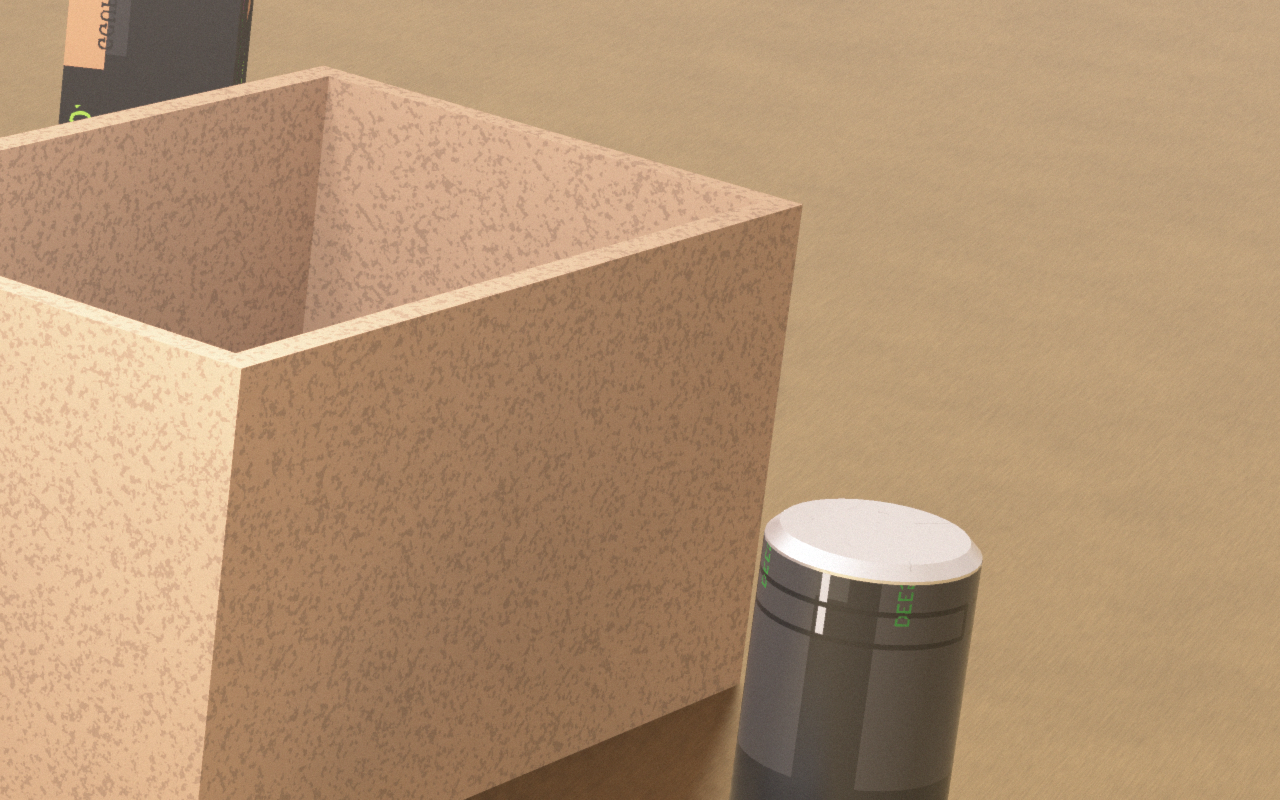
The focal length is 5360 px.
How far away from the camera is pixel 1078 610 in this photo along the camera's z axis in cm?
193.6

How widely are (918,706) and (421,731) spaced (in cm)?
16.5

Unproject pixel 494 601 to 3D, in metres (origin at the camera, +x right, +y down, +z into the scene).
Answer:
(-0.046, 0.063, 1.677)

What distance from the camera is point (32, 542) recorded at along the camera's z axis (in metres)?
1.587

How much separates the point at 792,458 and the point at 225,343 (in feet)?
0.980

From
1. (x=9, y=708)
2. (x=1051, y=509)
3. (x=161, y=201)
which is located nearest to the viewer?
(x=9, y=708)

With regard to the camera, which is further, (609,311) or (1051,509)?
(1051,509)

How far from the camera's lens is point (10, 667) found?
1.601 meters

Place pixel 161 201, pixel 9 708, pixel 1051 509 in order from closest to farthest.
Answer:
pixel 9 708, pixel 161 201, pixel 1051 509

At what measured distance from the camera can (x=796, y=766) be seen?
5.253 ft

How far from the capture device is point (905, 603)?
1.582m

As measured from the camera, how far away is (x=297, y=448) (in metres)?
1.564

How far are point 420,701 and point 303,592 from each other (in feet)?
0.279

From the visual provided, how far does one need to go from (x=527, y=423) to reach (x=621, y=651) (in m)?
0.117

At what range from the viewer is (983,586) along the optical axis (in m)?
1.949

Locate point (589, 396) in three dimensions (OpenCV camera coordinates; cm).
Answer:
(-1.6, -0.1, 169.2)

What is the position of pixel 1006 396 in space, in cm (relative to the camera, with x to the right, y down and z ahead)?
(14.9, -0.1, 217.9)

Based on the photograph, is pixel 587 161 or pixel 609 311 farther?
pixel 587 161

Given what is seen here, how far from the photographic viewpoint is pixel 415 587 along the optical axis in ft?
5.370

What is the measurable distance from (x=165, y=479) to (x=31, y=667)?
84 millimetres

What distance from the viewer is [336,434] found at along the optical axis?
5.179ft

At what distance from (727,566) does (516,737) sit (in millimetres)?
121
